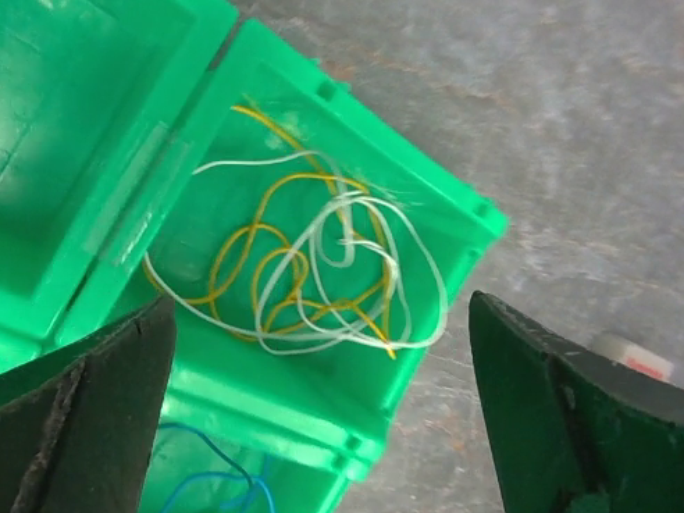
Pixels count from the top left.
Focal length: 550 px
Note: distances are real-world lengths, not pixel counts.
Prompt: So how far is the point at (259, 487) from the point at (214, 342)?
Response: around 113 mm

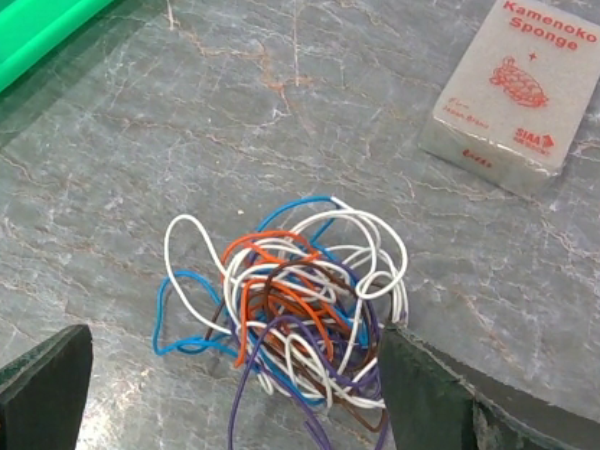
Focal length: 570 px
Prompt: So how far is the grey table at pixel (71, 199) from the sponge box at pixel (518, 84)?
Response: around 244 mm

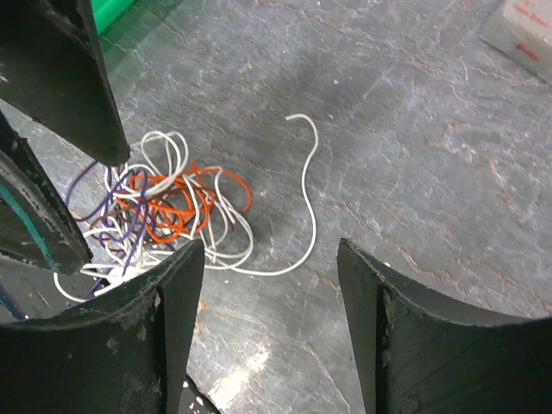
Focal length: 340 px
Prompt: So how far is the point at (34, 218) from the point at (551, 250)?
Response: around 287 mm

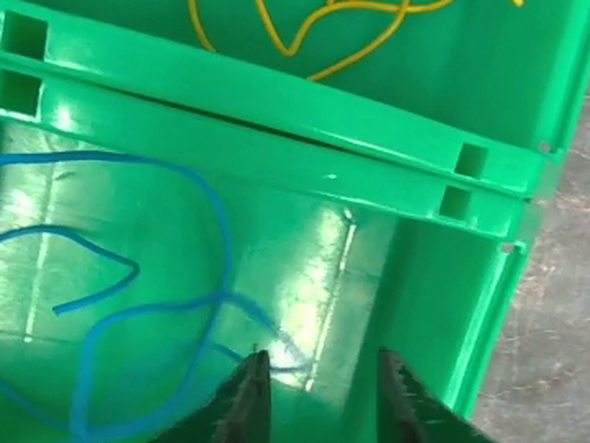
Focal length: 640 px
Prompt: So how far is the green bin at pixel (208, 79) from the point at (107, 157)?
Response: around 80 mm

